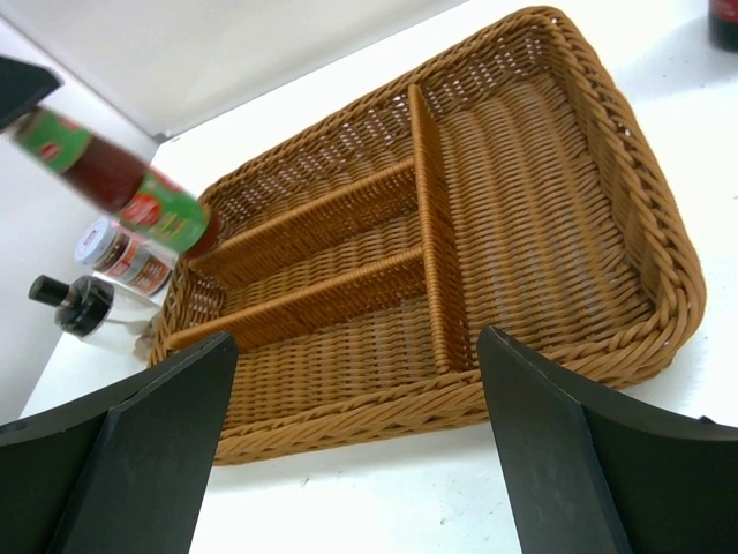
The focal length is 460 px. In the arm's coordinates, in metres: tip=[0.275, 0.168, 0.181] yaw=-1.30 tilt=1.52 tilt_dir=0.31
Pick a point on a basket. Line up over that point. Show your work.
Basket: pixel (488, 191)
Spot straight below the gripper: (508, 448)
Error right in the image ≈ 0.022 m, after correcting for the viewing angle (in raw pixels, the point is left of the landing spot)
Error up in the image ≈ 0.188 m
Image right, in the arm's axes = (cos(yaw), sin(yaw)) = (cos(-1.30), sin(-1.30)) = (0.267, -0.964)
Image up, in the arm's axes = (-sin(yaw), cos(yaw)) = (0.964, 0.267)
Move = error right × image right + error up × image up = 0.022 × (0.267, -0.964) + 0.188 × (0.964, 0.267) = (0.187, 0.029) m
New position = tip + move = (0.275, 0.168) + (0.187, 0.029) = (0.462, 0.197) m
Distance to move = √(0.187² + 0.029²) = 0.189 m
Already lined up (within 0.02 m)? 0.189 ≥ 0.02, so no
